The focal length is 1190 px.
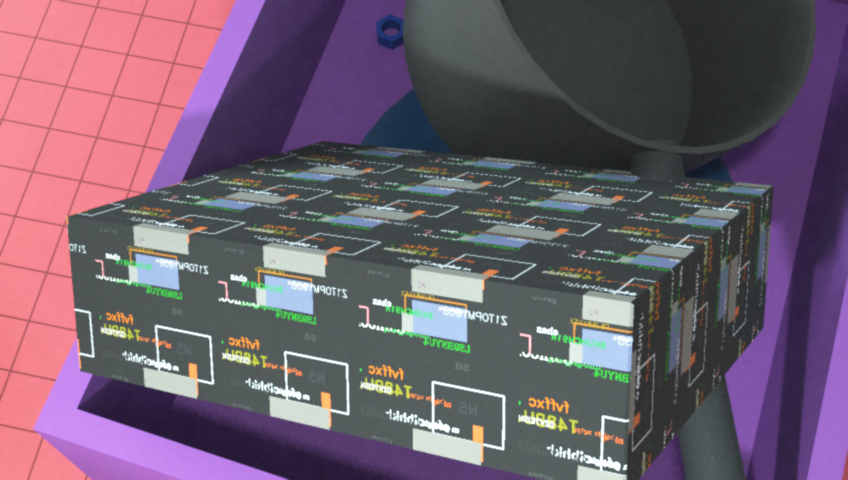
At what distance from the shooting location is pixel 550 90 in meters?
0.481

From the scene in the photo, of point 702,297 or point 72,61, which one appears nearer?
point 702,297

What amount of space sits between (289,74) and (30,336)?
0.187 meters

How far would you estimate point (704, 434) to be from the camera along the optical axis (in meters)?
0.440

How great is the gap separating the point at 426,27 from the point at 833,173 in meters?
0.212

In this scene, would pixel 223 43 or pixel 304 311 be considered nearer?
pixel 304 311

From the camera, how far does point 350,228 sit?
0.416 meters

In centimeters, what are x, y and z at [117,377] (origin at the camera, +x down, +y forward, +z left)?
(5.1, 44.3, 11.4)

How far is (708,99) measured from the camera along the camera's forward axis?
60.7 centimetres

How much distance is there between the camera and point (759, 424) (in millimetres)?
575

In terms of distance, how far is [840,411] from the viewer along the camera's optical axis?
0.461 metres

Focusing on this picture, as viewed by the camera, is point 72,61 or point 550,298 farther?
point 72,61

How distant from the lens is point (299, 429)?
0.578 m

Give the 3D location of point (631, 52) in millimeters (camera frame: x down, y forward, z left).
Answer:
(-97, 617, -108)

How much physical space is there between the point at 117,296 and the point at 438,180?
0.455 ft

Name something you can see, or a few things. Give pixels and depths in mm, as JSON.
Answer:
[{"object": "box", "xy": [433, 300], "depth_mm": 366}]

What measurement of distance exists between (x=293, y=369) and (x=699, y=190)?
180 millimetres

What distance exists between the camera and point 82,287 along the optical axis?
1.445ft
